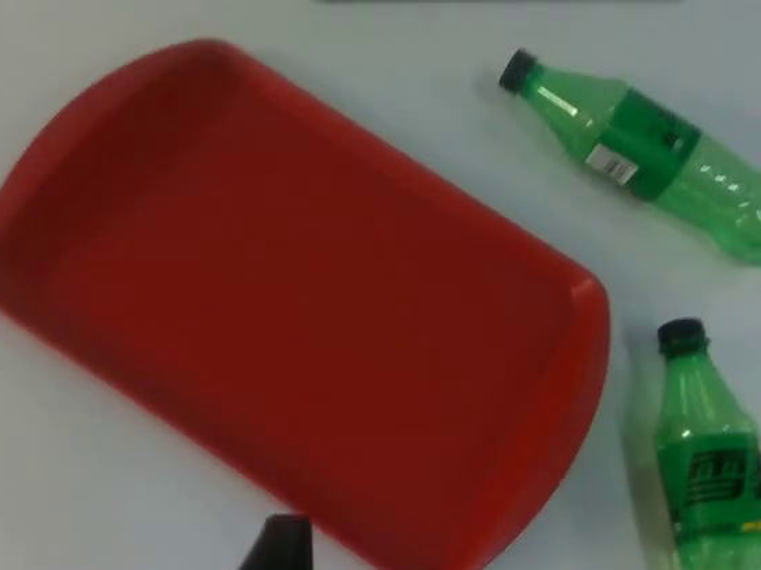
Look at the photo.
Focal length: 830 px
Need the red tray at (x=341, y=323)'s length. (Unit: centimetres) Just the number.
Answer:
38
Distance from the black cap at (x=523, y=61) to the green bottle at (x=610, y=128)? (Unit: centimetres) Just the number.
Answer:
8
